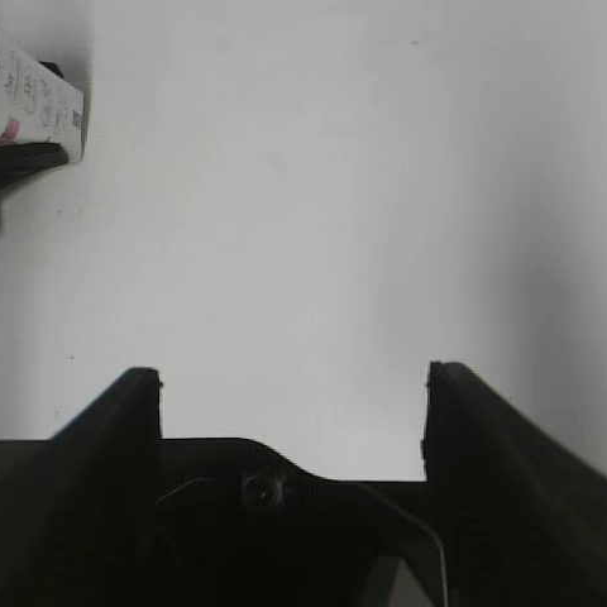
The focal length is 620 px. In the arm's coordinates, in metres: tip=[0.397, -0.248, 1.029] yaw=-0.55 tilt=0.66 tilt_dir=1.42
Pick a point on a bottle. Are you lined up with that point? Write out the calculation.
Bottle: pixel (1, 87)
Going straight down, the gripper lands at: (411, 394)
Gap right in the image ≈ -0.220 m
Gap up in the image ≈ 0.179 m
Image right, in the arm's axes = (cos(yaw), sin(yaw)) = (cos(-0.55), sin(-0.55)) = (0.853, -0.523)
Image up, in the arm's axes = (-sin(yaw), cos(yaw)) = (0.523, 0.853)
Move = gap right × image right + gap up × image up = -0.220 × (0.853, -0.523) + 0.179 × (0.523, 0.853) = (-0.094, 0.268) m
Target = tip + move = (0.397, -0.248) + (-0.094, 0.268) = (0.303, 0.020) m
Length of the move = √((-0.094)² + 0.268²) = 0.284 m
Lined up (within 0.02 m)? 0.284 ≥ 0.02, so no
